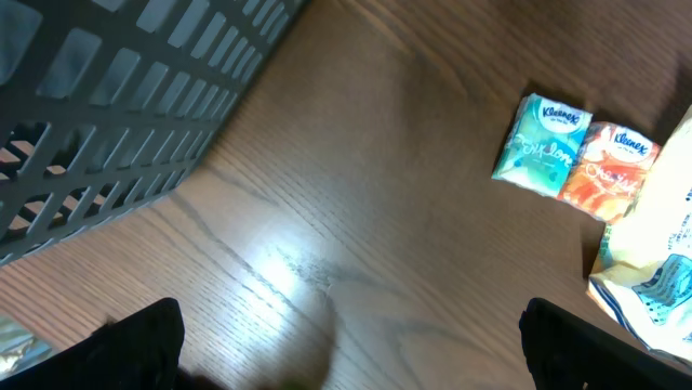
1. lateral/vertical alignment correction for the grey basket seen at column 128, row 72
Measure in cm.
Left: 9.5 cm; up: 5.4 cm
2. Where does the teal packet seen at column 551, row 125 sit laterally compared with the fingertips in cm?
Right: 16.5 cm
3. What's the forward offset of the grey basket from the fingertips along the tool axis in cm?
8.9 cm
4. What's the along-axis gap between the gripper tips and the teal packet seen at column 551, row 125 in cm?
20.8 cm
